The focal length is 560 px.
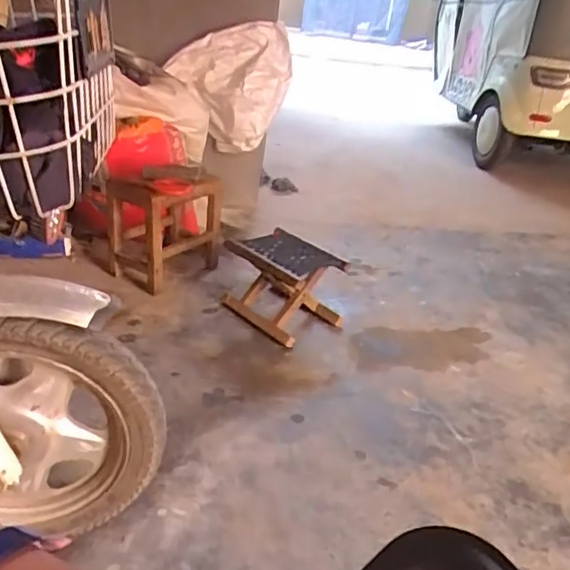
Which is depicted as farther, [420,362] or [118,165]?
[118,165]

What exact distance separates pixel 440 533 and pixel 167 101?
1767 mm

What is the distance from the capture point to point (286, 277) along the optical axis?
137.8cm

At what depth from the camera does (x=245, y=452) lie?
3.553 feet

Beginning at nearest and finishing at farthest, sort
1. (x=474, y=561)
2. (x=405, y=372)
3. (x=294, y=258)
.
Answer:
1. (x=474, y=561)
2. (x=405, y=372)
3. (x=294, y=258)

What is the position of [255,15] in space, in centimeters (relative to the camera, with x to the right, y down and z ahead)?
(-9.6, -88.9, 184.4)

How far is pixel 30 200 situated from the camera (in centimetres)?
51.2

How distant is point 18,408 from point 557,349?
133.6 cm

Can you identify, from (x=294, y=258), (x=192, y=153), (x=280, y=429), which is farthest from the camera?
(x=192, y=153)

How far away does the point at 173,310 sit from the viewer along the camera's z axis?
1.52 metres

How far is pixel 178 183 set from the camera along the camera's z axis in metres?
1.58

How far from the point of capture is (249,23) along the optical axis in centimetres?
185.3

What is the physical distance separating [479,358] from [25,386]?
108.7 cm

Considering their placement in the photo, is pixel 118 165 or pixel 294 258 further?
pixel 118 165

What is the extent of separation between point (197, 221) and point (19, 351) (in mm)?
1318

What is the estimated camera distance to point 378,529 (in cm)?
94.0

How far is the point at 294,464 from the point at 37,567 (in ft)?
2.55

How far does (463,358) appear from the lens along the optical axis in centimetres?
140.9

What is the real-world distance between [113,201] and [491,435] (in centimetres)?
119.5

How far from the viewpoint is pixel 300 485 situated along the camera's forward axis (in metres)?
0.98

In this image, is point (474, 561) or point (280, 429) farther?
point (280, 429)

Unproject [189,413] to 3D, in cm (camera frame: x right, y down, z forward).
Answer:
(-20.2, 27.1, 117.3)

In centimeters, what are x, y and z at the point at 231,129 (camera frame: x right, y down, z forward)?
(-20.0, -57.7, 207.5)
